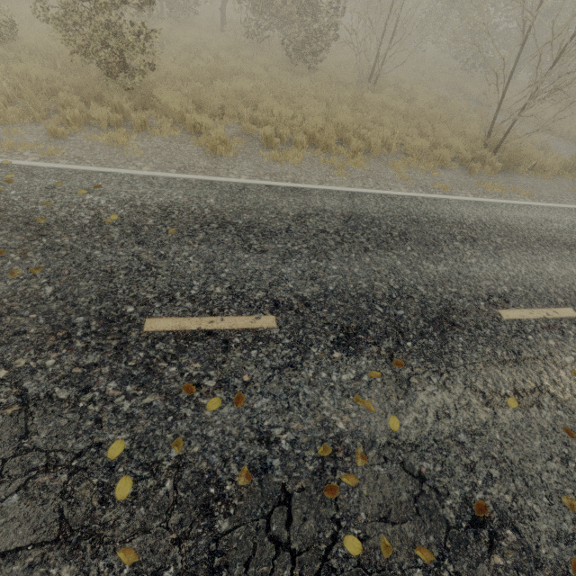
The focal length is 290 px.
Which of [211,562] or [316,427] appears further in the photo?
[316,427]

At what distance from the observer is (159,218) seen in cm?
461

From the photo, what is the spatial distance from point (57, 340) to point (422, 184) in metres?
8.34

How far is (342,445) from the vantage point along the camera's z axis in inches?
110

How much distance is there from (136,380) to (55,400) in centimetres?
67

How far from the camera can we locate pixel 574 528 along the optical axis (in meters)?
2.68

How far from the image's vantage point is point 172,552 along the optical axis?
6.97ft

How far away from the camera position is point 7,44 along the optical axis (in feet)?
27.9

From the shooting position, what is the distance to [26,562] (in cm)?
197

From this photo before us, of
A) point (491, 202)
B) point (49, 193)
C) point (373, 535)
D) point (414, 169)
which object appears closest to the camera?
point (373, 535)

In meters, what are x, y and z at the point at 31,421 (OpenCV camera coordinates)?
(-2.21, 1.15, 2.49)

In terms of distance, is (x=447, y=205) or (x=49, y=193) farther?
(x=447, y=205)

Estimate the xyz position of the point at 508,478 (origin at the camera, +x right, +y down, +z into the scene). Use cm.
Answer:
(219, 189, 286)

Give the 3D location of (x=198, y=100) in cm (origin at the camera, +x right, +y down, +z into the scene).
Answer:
(-260, -545, 836)

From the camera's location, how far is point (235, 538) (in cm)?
223

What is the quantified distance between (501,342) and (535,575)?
247 cm

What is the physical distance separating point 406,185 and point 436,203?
3.64 feet

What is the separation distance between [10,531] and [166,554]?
1111 millimetres

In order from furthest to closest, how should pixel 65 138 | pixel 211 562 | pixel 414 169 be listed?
pixel 414 169 > pixel 65 138 > pixel 211 562

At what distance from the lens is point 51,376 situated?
9.00 feet

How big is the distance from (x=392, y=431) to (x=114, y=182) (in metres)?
5.78

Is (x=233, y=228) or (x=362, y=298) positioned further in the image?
(x=233, y=228)

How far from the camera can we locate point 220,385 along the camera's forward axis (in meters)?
2.96
